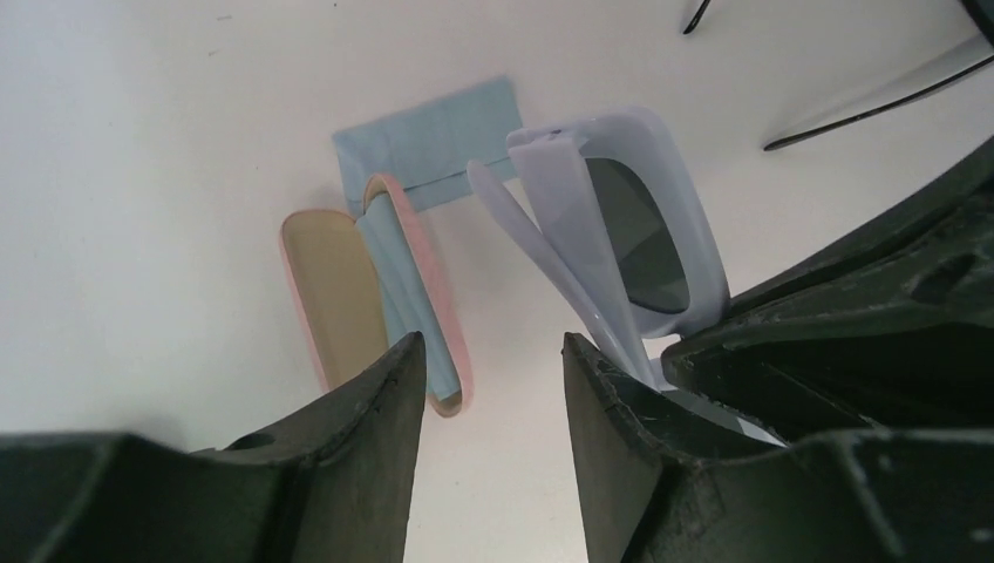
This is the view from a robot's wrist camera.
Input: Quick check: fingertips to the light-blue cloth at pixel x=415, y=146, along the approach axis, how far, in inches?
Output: roughly 8.9 inches
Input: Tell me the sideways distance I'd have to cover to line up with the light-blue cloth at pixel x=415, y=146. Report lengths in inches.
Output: 2.3 inches to the left
